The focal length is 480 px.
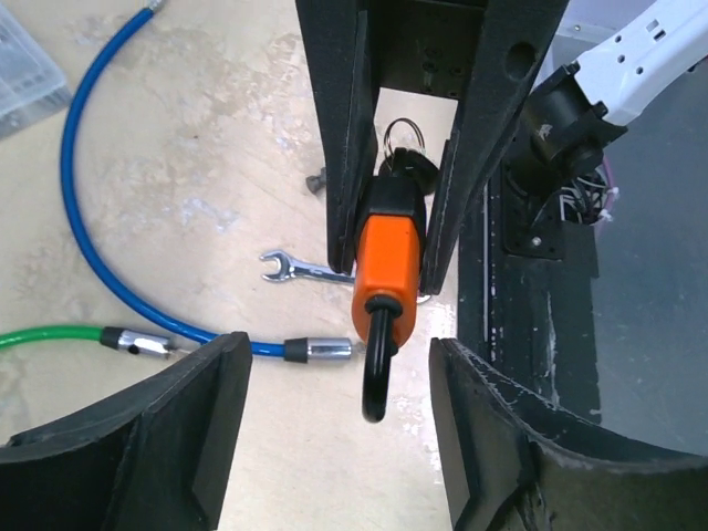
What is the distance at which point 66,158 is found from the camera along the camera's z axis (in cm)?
48.1

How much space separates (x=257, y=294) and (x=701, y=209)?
548 millimetres

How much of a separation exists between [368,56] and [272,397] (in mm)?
349

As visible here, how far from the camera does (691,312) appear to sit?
1.703ft

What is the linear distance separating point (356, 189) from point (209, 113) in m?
0.440

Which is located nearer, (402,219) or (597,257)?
(402,219)

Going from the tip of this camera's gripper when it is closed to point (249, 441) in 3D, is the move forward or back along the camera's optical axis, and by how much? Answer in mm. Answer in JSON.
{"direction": "forward", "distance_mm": 264}

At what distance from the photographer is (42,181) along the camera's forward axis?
0.475 metres

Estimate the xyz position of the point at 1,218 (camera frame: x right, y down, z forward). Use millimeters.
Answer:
(-336, -45, 456)

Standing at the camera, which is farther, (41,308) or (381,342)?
(41,308)

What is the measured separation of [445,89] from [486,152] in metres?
0.053

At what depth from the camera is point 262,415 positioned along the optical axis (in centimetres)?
42.3

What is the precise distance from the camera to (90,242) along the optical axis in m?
0.450

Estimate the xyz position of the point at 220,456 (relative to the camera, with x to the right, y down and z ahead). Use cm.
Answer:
(-3.3, 4.8, 11.8)

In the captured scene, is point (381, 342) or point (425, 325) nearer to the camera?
point (381, 342)

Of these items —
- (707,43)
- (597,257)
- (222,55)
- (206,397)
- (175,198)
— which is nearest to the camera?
(206,397)

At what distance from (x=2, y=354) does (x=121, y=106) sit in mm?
278

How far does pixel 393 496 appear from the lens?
1.354 feet

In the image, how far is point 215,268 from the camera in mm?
468

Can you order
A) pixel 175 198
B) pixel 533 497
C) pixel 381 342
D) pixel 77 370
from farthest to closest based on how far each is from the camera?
1. pixel 175 198
2. pixel 77 370
3. pixel 381 342
4. pixel 533 497

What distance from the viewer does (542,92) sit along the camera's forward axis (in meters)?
0.442

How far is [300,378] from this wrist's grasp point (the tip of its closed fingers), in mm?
305

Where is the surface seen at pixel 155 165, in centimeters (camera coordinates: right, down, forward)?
(-20.8, -10.5, 50.0)

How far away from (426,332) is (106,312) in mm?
302

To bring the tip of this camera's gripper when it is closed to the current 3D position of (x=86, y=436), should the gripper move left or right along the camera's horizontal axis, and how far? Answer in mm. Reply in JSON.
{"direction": "left", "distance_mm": 36}

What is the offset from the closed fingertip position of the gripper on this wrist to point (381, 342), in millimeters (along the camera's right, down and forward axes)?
(12, -5, -22)

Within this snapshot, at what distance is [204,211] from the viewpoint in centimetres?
48.8
